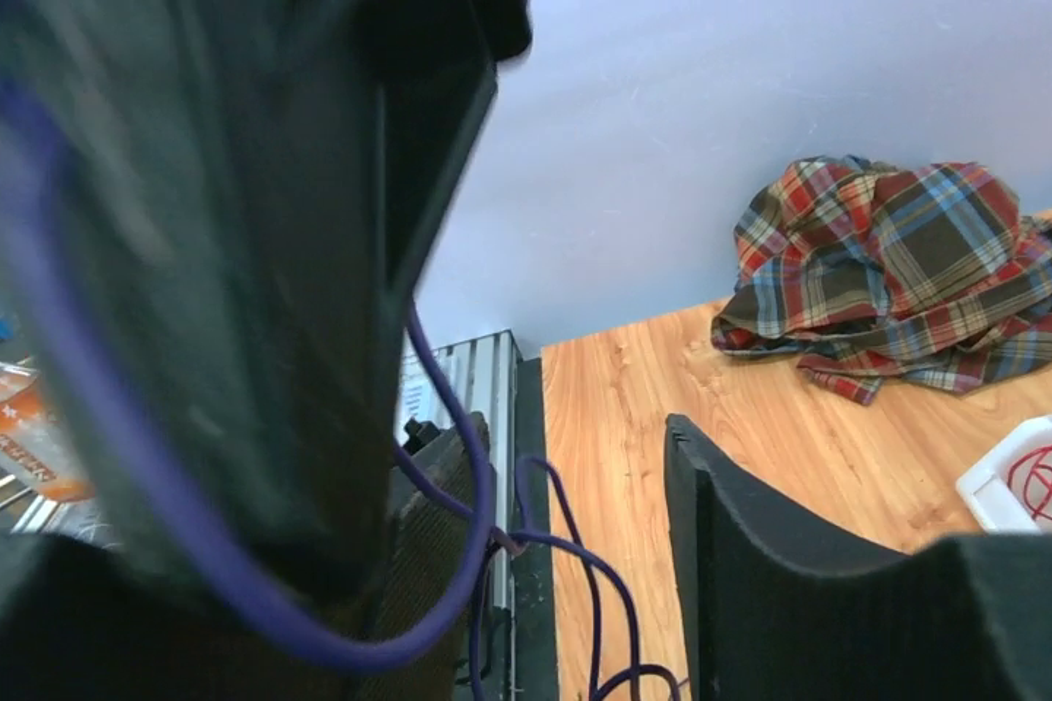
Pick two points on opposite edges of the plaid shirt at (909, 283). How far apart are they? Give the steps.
True size ≈ 17.9 cm
Endpoints: (904, 378), (916, 169)
Apparent size = √((916 - 904)² + (378 - 169)²) = 209 px
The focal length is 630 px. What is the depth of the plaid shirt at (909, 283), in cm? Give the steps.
Depth = focal length × true size / apparent size = 630 × 17.9 / 209 = 54.0 cm
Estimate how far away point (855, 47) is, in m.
0.60
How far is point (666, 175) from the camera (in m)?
0.66
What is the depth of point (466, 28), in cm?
8.9
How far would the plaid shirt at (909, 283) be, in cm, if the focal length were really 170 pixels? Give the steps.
Depth = focal length × true size / apparent size = 170 × 17.9 / 209 = 14.6 cm
